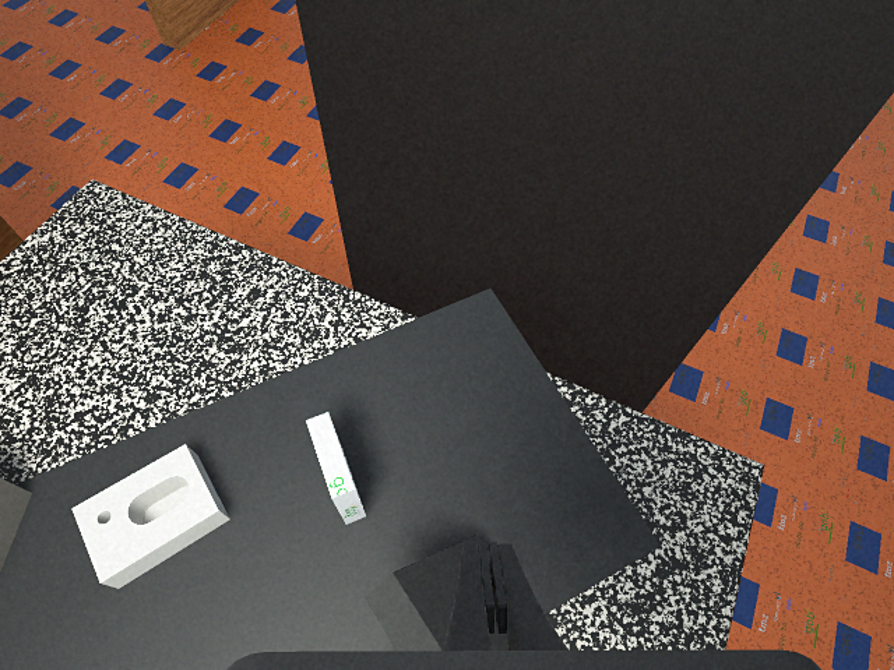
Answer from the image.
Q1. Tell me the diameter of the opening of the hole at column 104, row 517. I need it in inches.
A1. 0.3

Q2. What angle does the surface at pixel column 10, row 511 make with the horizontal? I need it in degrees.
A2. 90

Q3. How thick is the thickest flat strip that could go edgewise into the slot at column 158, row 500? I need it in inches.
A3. 0.7

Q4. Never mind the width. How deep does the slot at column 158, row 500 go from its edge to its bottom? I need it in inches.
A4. 0.8

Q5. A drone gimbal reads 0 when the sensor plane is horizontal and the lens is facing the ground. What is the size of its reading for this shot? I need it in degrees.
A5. 30

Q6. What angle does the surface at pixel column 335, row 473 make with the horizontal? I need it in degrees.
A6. 0

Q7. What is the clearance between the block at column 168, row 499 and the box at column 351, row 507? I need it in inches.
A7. 2.5

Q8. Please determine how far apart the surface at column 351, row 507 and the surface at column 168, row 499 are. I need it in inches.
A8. 4.7

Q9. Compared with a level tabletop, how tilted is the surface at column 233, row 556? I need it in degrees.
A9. 0

